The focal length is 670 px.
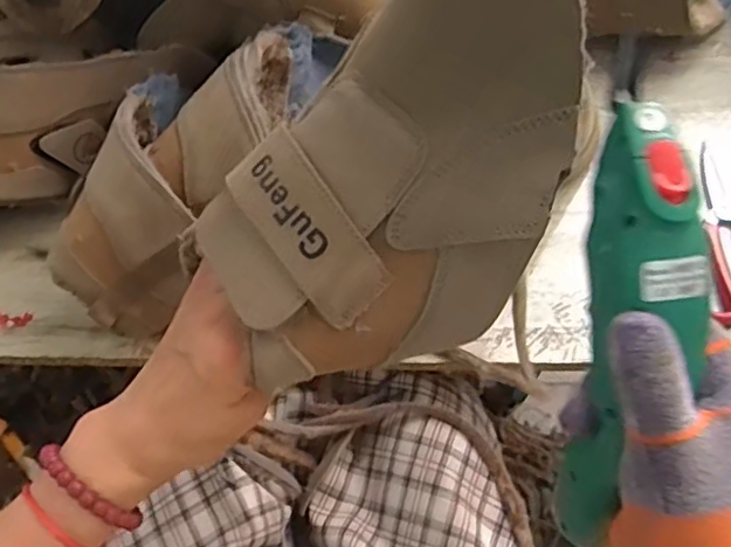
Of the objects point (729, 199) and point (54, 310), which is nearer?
point (54, 310)

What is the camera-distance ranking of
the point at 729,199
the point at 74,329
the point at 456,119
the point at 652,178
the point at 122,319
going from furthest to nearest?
the point at 729,199
the point at 74,329
the point at 122,319
the point at 456,119
the point at 652,178

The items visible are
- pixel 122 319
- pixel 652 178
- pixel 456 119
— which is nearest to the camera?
pixel 652 178

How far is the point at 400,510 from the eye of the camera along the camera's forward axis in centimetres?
52.1

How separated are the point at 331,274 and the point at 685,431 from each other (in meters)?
0.150

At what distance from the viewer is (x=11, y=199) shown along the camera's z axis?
557mm

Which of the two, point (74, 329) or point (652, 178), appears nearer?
point (652, 178)

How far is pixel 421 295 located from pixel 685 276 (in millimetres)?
104

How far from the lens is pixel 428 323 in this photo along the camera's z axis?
30.5 centimetres

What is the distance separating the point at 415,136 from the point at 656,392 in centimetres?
13.9

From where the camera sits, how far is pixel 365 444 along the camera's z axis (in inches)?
22.36

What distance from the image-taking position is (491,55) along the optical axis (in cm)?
26.7

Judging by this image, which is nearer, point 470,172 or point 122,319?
point 470,172

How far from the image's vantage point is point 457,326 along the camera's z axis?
12.28 inches

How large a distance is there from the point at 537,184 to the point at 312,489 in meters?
0.353

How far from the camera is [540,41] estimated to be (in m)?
0.264

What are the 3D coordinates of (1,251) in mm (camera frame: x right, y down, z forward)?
(-325, -19, 589)

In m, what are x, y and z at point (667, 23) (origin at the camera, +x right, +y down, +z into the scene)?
(0.293, -0.243, 0.675)

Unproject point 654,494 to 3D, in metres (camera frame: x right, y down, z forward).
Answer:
(0.111, 0.086, 0.263)

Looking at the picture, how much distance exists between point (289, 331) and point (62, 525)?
0.152m

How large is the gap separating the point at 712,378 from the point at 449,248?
12.0 centimetres

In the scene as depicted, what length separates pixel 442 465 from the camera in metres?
0.526

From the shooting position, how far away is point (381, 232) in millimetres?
299
